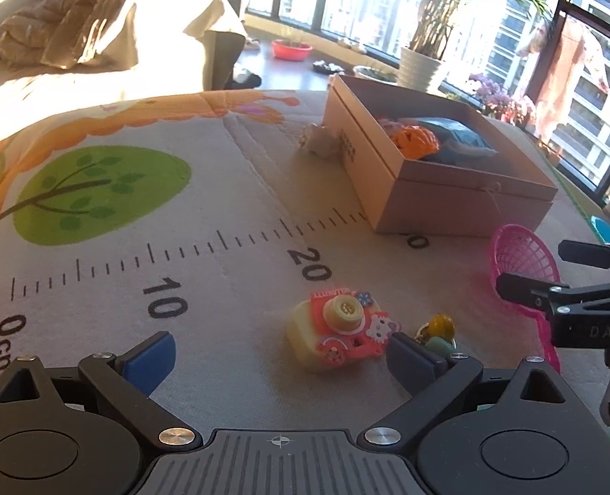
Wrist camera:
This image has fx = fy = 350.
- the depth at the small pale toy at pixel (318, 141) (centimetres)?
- 34 centimetres.
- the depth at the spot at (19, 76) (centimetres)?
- 61 centimetres.
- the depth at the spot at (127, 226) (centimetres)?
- 23 centimetres.
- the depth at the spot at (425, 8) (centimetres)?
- 163 centimetres.
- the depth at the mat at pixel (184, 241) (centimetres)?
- 23 centimetres.
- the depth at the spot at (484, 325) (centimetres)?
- 23 centimetres.
